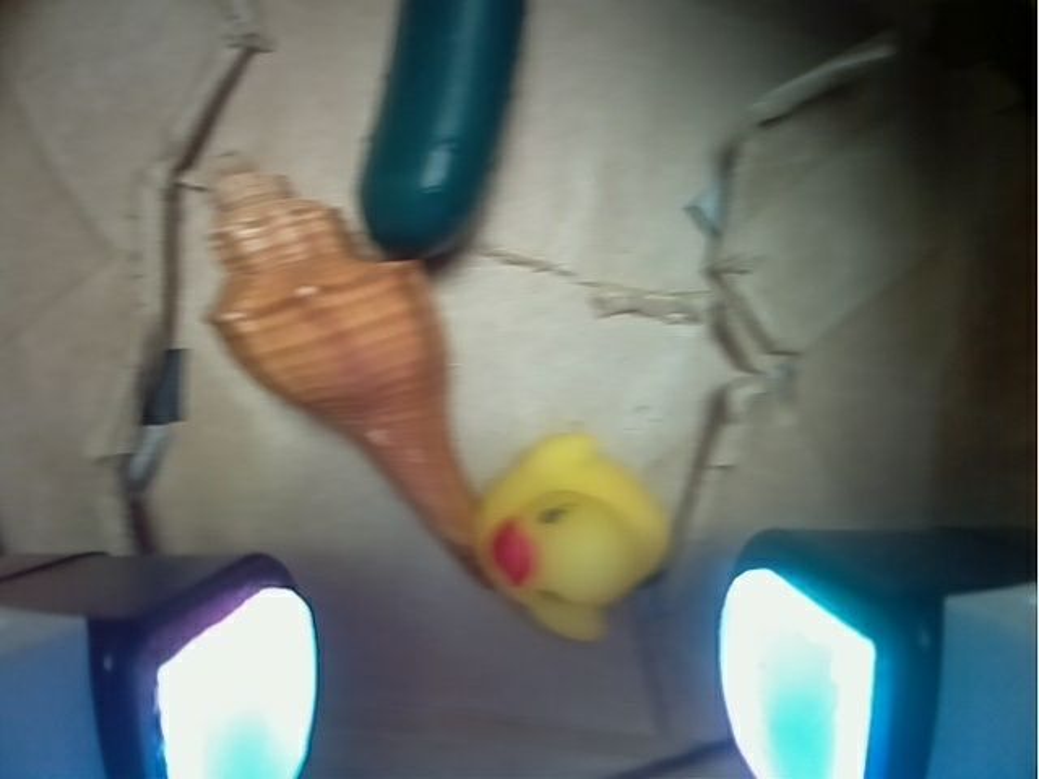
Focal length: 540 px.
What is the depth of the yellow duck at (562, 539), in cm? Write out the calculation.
Physical span ≈ 2.9 cm
Opposite edges: (512, 597), (623, 470)
Span in pixels = √((623 − 512)² + (597 − 470)²) = 169 px
Depth = focal length × physical span ÷ span in pixels = 540 × 2.9 ÷ 169 = 9.3 cm
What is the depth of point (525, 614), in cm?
10.2
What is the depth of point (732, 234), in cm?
10.5
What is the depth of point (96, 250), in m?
0.095
